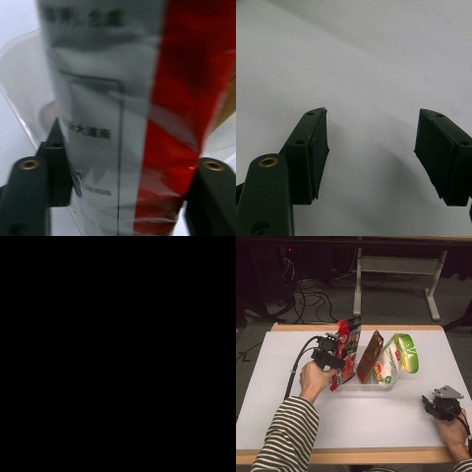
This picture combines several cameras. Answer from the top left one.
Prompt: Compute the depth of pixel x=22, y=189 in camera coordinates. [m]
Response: 0.059

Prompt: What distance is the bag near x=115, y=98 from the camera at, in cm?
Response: 5.1

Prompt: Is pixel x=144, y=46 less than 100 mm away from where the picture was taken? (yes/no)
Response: yes

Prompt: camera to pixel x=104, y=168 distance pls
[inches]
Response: 2.6

